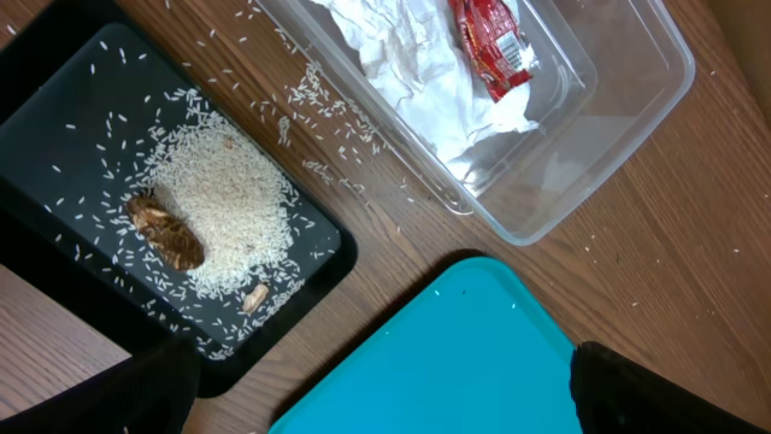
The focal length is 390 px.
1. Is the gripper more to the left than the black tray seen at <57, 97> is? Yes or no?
No
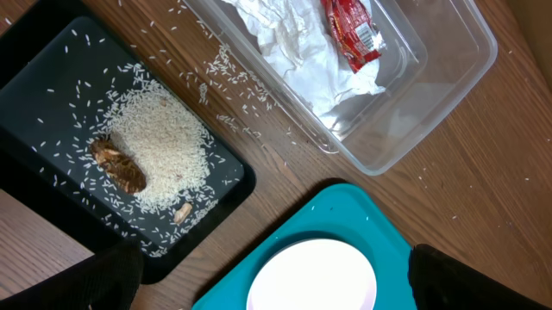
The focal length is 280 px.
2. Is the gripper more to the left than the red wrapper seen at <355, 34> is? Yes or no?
Yes
